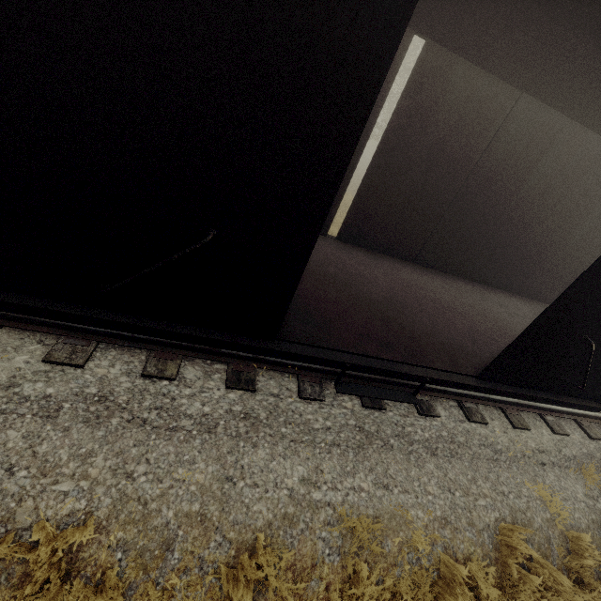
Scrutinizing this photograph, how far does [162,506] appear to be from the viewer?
291cm

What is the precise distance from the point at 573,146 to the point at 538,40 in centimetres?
272

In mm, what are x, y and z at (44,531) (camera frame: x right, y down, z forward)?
(-2071, 1873, 2432)

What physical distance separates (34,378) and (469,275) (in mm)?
8041

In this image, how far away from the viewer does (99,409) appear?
10.9 feet

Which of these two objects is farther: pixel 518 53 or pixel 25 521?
pixel 518 53

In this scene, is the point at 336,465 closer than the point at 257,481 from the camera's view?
No

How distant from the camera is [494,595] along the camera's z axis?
329 centimetres

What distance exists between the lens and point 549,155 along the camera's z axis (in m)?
5.63

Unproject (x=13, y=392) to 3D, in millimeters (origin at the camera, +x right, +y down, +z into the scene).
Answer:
(-2989, 964, 3131)

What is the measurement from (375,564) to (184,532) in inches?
82.3

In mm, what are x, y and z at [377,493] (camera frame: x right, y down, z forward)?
(964, 2402, 3740)

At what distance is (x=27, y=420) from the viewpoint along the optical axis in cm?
306

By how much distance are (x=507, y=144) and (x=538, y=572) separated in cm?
650

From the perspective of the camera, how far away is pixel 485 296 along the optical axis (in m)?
6.72

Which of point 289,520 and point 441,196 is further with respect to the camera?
point 441,196

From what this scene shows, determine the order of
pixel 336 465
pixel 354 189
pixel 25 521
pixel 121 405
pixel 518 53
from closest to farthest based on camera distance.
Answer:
pixel 25 521, pixel 121 405, pixel 336 465, pixel 518 53, pixel 354 189

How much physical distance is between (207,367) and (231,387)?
467mm

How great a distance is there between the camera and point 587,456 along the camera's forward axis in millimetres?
5613

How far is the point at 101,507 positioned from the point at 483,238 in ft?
25.2

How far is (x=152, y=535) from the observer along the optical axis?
9.10ft

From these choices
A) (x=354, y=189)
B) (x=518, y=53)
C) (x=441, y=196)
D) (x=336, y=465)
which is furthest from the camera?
(x=354, y=189)

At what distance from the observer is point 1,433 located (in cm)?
290
